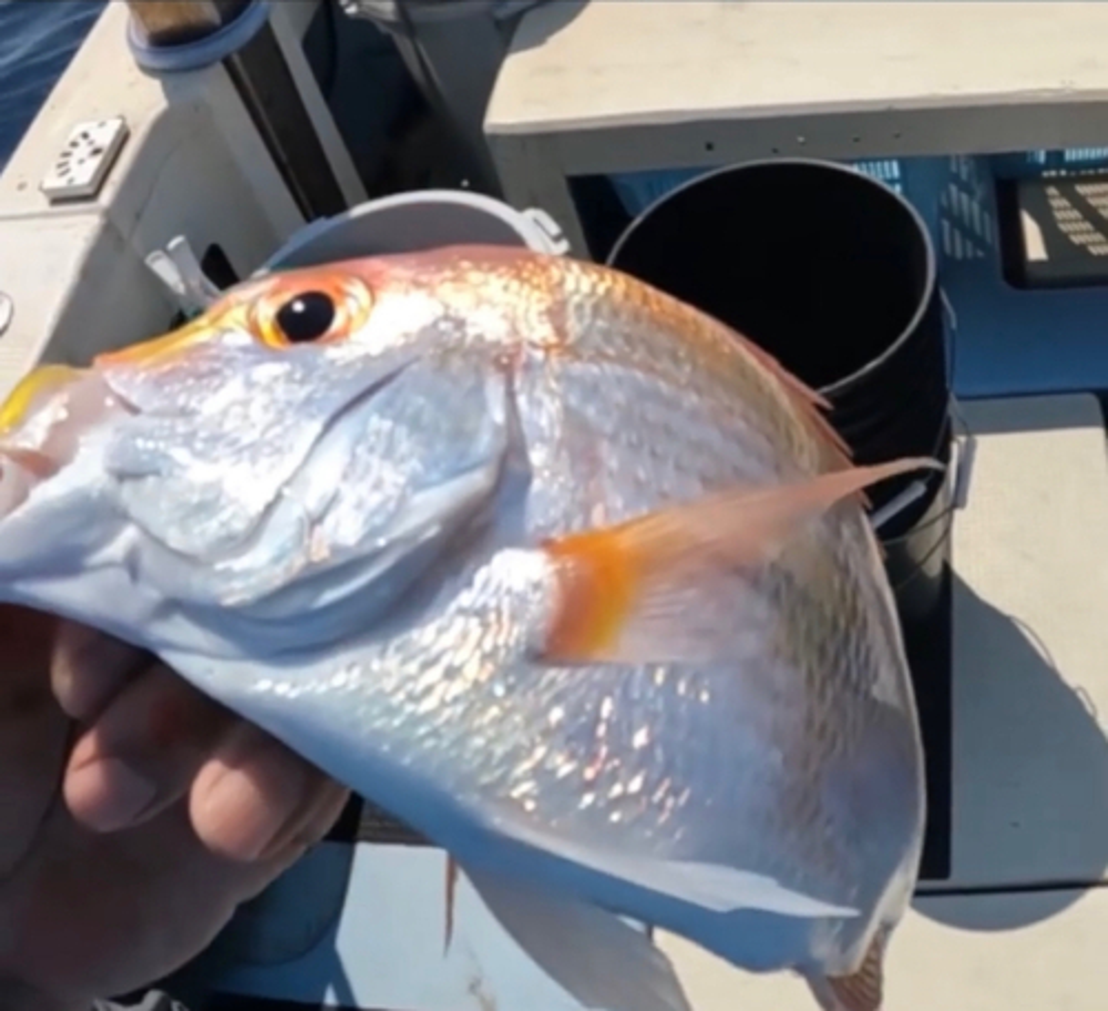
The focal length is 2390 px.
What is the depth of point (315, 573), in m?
1.021
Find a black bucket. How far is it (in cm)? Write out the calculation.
Pixel: (827, 320)
Endpoints: (725, 169), (947, 555)
Size in pixels = sqrt((947 - 725)^2 + (555 - 169)^2) = 445 px
True size: about 36.0 cm
Distance from the camera = focal length * true size / size in pixels = 2390 * 36.0 / 445 = 193.3 cm
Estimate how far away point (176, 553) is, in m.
1.026
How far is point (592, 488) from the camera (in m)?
1.037
